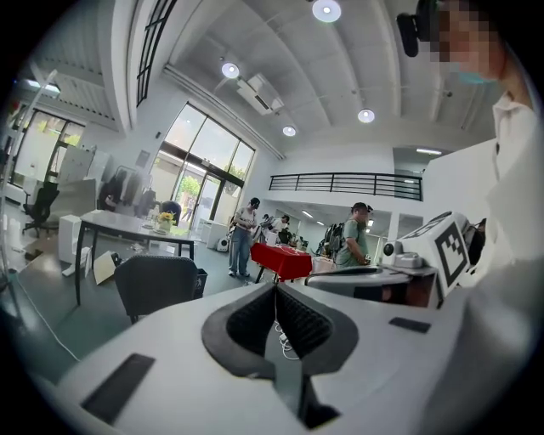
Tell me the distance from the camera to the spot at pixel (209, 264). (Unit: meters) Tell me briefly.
Somewhere near 2.43 m.
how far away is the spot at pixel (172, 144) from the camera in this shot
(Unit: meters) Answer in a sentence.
The camera is 3.26 m from the spot at pixel (172, 144).
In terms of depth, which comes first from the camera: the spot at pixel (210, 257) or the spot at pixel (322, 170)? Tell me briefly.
Closer: the spot at pixel (210, 257)
